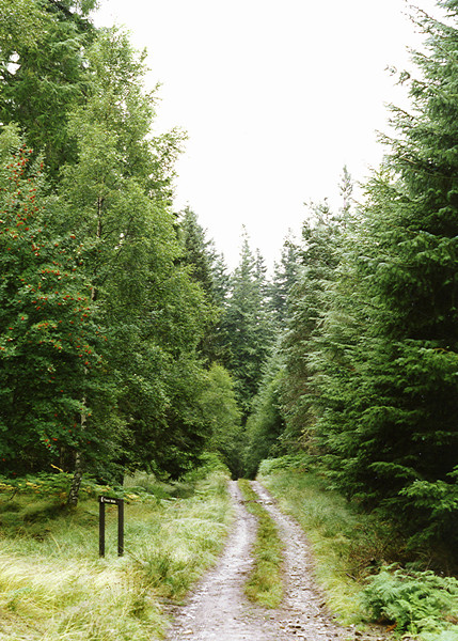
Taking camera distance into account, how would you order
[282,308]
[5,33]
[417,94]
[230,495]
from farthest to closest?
[282,308]
[230,495]
[5,33]
[417,94]

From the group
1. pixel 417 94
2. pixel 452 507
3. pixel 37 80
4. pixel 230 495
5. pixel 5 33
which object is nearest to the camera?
pixel 452 507

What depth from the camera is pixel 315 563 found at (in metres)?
8.79

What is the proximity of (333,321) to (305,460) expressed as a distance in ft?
29.5

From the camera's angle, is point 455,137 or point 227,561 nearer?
point 455,137

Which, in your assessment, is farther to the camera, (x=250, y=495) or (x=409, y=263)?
(x=250, y=495)

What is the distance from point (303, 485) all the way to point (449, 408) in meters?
12.9

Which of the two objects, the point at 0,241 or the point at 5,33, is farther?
the point at 5,33

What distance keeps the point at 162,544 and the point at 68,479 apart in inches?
192

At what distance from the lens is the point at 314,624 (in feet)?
18.9

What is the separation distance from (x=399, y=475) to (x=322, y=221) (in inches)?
650

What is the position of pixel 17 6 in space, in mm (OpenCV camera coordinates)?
(-5121, -7591, 10641)

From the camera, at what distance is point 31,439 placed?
8.98m

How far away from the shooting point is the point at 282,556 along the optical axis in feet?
31.4

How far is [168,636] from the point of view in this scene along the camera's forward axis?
524cm

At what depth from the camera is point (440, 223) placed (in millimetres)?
7793

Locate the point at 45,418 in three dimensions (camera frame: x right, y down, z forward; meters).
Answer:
(-4.02, 2.14, 9.61)

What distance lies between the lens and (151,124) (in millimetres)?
14570

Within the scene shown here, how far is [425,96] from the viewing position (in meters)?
7.86

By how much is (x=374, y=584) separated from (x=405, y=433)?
10.2 feet

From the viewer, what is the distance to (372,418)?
7.76 m

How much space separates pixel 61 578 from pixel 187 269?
10657 mm

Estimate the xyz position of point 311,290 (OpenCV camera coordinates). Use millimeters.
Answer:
(3691, -1366, 19719)
